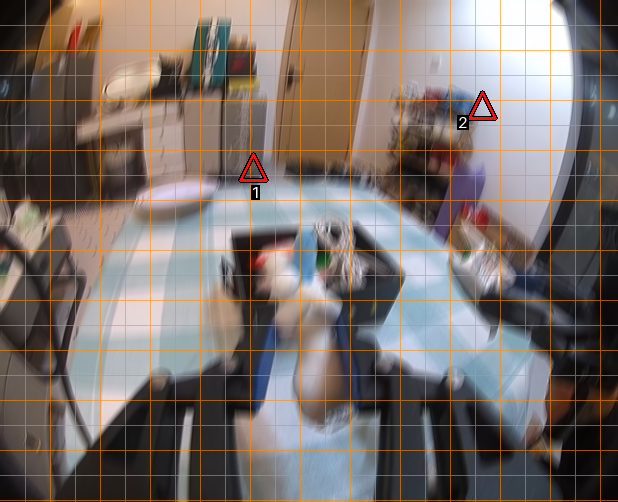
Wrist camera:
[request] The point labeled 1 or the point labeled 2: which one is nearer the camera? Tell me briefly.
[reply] That's the point labeled 2.
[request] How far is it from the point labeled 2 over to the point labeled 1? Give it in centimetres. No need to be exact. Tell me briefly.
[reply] ~184 centimetres
